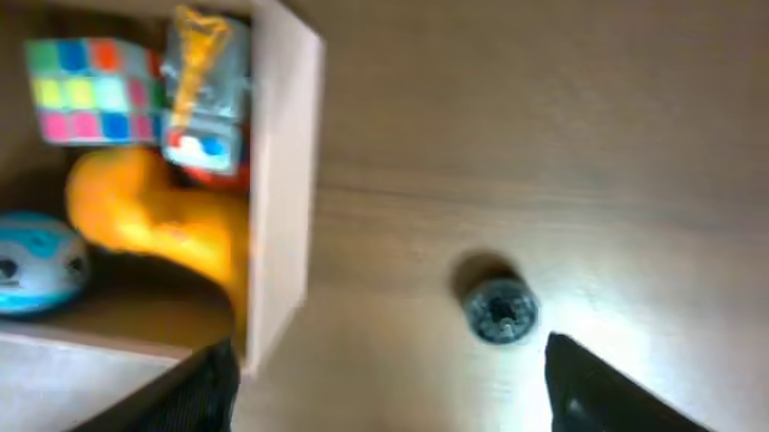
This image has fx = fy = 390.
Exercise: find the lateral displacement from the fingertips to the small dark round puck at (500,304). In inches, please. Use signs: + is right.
3.2
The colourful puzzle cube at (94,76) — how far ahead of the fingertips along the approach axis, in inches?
6.1
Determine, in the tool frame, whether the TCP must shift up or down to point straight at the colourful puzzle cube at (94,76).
up
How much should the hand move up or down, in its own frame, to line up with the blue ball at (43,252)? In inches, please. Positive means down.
1.6
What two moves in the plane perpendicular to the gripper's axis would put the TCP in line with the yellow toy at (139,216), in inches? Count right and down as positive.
-5.8, 1.1
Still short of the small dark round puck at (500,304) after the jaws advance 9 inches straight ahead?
nope
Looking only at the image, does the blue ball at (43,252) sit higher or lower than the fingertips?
higher
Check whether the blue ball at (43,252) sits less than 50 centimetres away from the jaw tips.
yep
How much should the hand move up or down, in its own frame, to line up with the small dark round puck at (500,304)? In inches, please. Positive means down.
3.9
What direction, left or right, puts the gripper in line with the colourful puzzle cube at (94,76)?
left
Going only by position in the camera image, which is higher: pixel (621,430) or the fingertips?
the fingertips
